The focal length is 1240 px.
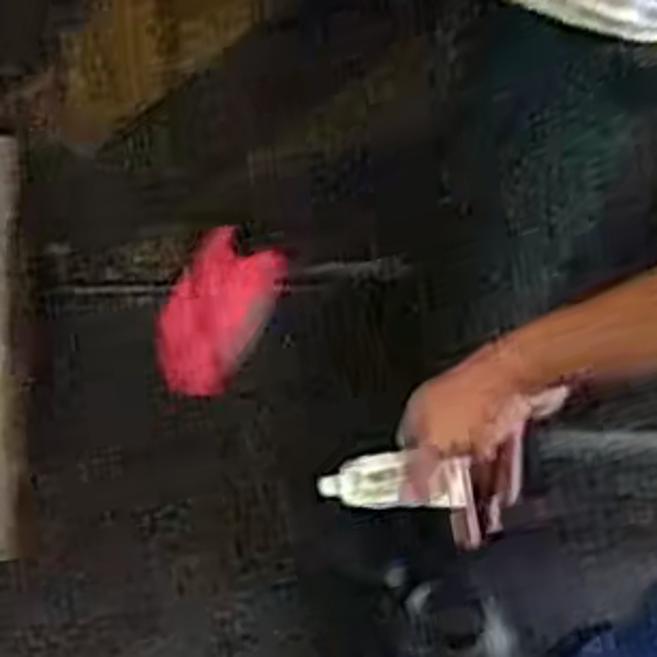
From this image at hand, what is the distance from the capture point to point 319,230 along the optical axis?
180.3 centimetres

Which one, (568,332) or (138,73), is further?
(138,73)

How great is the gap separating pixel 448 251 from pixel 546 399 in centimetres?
101.0

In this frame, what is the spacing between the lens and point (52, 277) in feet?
5.312

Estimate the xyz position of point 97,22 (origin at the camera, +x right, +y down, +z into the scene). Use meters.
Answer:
(-0.253, -0.331, 1.368)

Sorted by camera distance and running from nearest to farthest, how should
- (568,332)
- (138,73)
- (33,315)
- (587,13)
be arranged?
(568,332), (587,13), (138,73), (33,315)

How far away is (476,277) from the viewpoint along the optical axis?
1801 mm

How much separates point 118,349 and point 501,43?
64.0cm

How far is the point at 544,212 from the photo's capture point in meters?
1.789

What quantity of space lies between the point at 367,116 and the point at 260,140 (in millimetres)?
147

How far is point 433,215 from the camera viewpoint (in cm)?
182.3

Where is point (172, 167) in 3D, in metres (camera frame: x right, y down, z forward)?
(-0.200, -0.204, 1.596)

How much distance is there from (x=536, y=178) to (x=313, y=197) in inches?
12.26

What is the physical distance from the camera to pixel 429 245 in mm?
1820

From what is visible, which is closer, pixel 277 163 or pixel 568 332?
pixel 568 332

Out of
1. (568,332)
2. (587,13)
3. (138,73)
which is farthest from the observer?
(138,73)

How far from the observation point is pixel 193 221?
1.675 m

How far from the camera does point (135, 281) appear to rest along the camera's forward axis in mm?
1685

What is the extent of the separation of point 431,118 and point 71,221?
503 millimetres

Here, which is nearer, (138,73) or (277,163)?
(138,73)

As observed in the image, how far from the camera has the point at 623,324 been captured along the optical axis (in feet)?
2.313

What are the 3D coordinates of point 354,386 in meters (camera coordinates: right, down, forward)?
(0.036, 0.083, 1.767)

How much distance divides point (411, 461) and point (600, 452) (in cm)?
50.8
